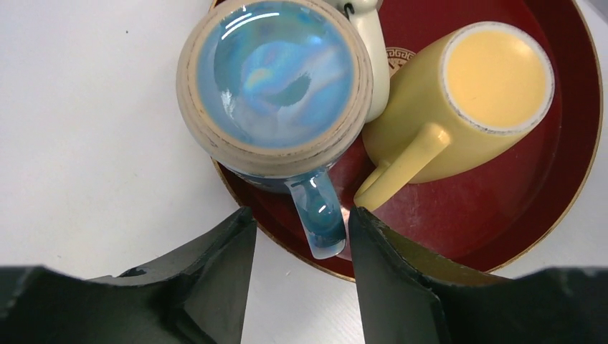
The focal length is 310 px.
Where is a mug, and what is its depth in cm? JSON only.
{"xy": [474, 86], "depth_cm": 14.3}
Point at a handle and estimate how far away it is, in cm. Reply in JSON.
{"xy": [313, 193], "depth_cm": 14.1}
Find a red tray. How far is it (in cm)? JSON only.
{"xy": [480, 214], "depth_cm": 23.9}
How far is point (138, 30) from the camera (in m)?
0.250
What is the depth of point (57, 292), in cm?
3.4
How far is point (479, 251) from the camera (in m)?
0.231
